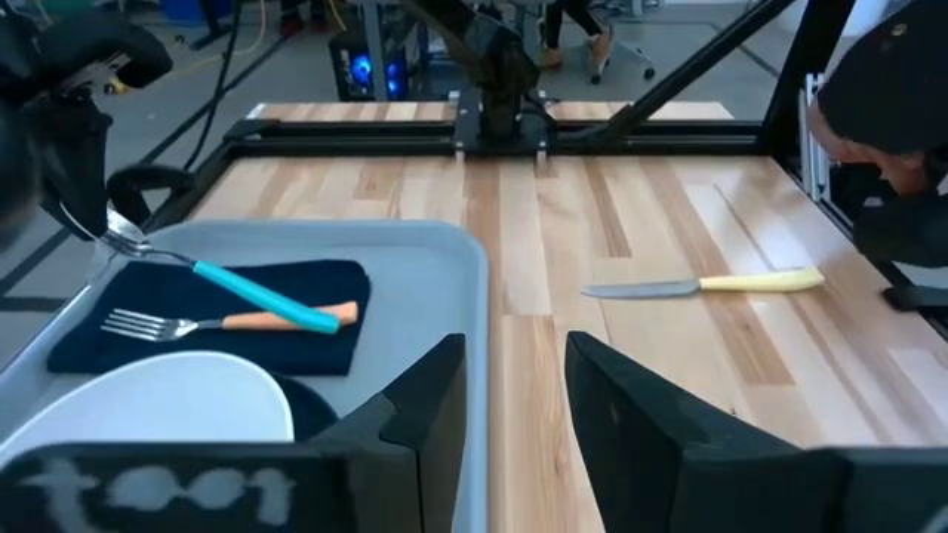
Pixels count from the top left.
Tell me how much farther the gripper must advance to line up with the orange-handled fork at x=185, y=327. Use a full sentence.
The axial distance from the jaws to the orange-handled fork at x=185, y=327 is 259 mm.
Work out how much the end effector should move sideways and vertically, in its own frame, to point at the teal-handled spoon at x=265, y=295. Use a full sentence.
The sideways and vertical offset from the gripper's axis to the teal-handled spoon at x=265, y=295 is 184 mm left and 97 mm down.
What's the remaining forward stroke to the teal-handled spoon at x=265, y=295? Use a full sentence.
Along where the gripper points, the separation between its tips and the teal-handled spoon at x=265, y=295 is 263 mm.
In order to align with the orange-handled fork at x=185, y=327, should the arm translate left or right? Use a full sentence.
The side of the gripper that the orange-handled fork at x=185, y=327 is on is the left.
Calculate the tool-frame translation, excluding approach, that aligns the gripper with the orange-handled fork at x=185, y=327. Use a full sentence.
The alignment correction needed for the orange-handled fork at x=185, y=327 in the end effector's frame is 254 mm left and 124 mm down.
